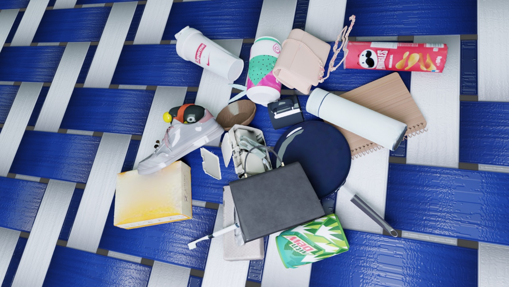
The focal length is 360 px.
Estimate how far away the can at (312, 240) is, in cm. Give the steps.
Edge pixels: (279, 254), (343, 231)
Actual size across the view ≈ 15.1 cm
Size in pixels = √((343 - 279)² + (254 - 231)²) = 68 px
Depth = focal length × actual size / size in pixels = 360 × 15.1 / 68 = 79.9 cm
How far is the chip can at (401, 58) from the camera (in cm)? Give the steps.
Edge pixels: (347, 53), (447, 57)
Actual size across the view ≈ 24.6 cm
Size in pixels = √((447 - 347)² + (57 - 53)²) = 100 px
Depth = focal length × actual size / size in pixels = 360 × 24.6 / 100 = 88.6 cm
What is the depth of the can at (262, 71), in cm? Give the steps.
Edge pixels: (264, 36), (264, 106)
Actual size across the view ≈ 18.5 cm
Size in pixels = 106 - 36 = 70 px
Depth = focal length × actual size / size in pixels = 360 × 18.5 / 70 = 95.1 cm
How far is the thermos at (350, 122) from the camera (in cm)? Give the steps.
Edge pixels: (308, 98), (403, 138)
Actual size across the view ≈ 24.2 cm
Size in pixels = √((403 - 308)² + (138 - 98)²) = 103 px
Depth = focal length × actual size / size in pixels = 360 × 24.2 / 103 = 84.6 cm
